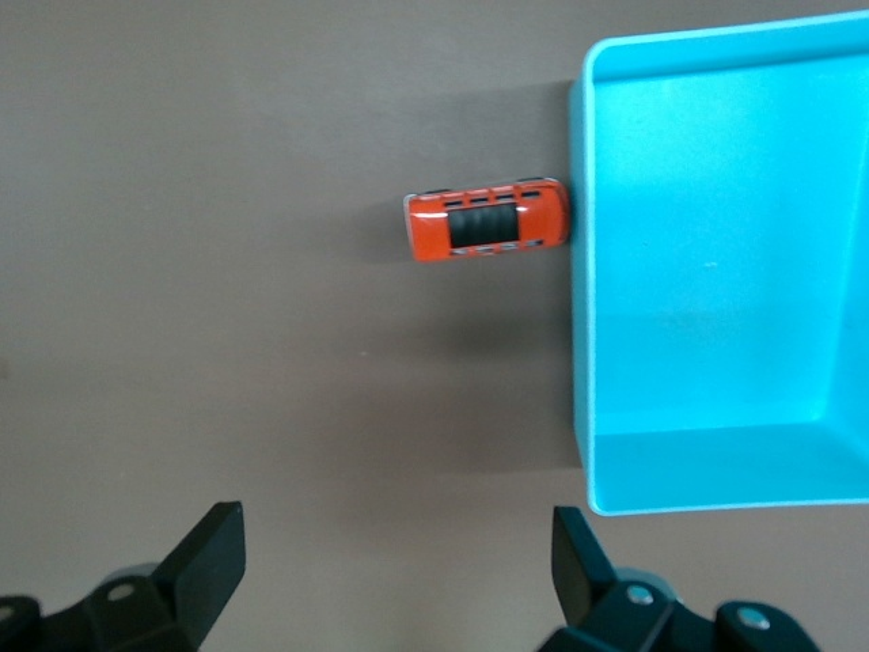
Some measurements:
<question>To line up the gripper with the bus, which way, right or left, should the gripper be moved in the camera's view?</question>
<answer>Right</answer>
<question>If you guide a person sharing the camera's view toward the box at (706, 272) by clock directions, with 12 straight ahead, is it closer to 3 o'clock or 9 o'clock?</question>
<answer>3 o'clock</answer>
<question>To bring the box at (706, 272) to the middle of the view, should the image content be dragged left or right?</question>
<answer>Left</answer>
